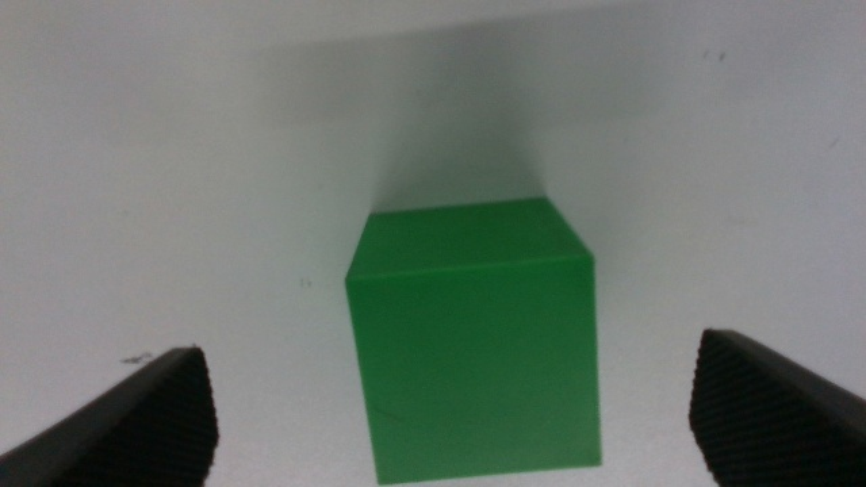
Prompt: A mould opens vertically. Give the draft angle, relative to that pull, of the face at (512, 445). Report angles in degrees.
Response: 88

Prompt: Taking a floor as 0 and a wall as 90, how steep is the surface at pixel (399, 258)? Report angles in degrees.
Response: 89

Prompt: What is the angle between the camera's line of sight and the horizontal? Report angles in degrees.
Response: 72

